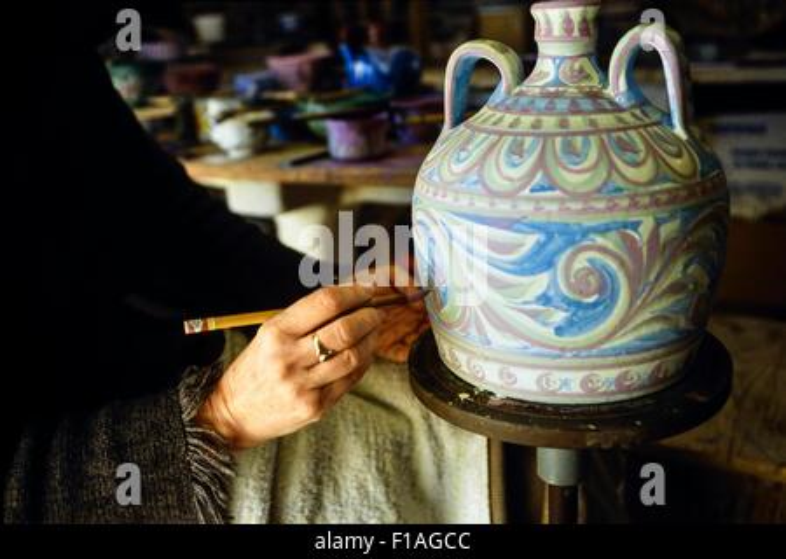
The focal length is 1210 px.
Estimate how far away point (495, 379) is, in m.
0.88
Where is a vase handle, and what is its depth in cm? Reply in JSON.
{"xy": [668, 60], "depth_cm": 84.2}
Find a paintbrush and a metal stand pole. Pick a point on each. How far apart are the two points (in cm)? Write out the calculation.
Paintbrush: at (268, 315), depth ≈ 91.6 cm
Metal stand pole: at (561, 483), depth ≈ 91.1 cm
Gap in the image plane ≈ 25.5 cm
Depth gap = 91.6 - 91.1 = 0.5 cm
Straight-line distance = √(gap in the image plane² + depth gap²) = √(25.5² + 0.5²) = 25.5 cm
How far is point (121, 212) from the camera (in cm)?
121.0
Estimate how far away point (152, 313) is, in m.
1.26
